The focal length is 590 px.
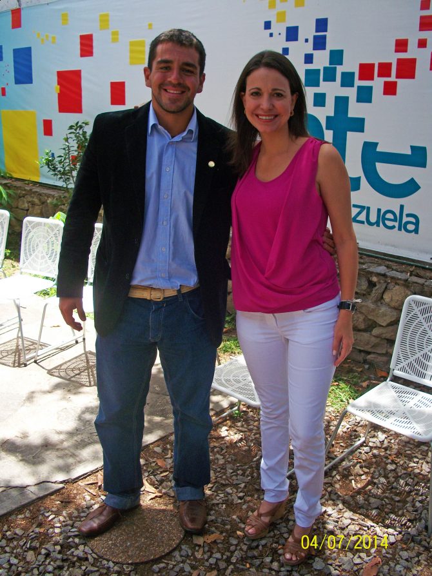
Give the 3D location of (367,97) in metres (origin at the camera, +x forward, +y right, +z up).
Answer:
(4.29, 1.10, 1.39)

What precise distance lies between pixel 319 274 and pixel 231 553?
1360mm

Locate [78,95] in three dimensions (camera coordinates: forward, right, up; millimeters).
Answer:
(6867, -1598, 2249)

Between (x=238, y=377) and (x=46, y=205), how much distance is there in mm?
4829

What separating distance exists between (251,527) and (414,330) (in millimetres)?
1505

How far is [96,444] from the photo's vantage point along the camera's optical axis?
3592mm

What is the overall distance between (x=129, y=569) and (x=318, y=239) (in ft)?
5.43

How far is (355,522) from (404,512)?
0.96ft

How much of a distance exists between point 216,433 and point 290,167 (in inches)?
80.0

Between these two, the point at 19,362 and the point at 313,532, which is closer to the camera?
the point at 313,532

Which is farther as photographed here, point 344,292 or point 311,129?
point 311,129

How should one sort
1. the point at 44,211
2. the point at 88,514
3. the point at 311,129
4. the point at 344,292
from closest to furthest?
the point at 344,292
the point at 88,514
the point at 311,129
the point at 44,211

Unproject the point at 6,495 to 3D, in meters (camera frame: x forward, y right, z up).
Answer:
(3.06, -1.09, -1.08)

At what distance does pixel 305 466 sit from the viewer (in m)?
2.53

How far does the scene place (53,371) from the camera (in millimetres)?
4617

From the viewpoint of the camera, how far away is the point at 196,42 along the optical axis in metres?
2.48

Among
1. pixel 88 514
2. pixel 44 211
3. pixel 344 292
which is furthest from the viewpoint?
pixel 44 211

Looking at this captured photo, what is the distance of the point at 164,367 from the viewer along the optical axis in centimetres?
276

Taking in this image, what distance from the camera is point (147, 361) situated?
8.85 ft

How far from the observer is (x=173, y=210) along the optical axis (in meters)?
2.49

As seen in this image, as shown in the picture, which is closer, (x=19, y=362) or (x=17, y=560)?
(x=17, y=560)

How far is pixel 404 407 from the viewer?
10.6ft

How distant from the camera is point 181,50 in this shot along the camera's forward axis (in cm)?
241
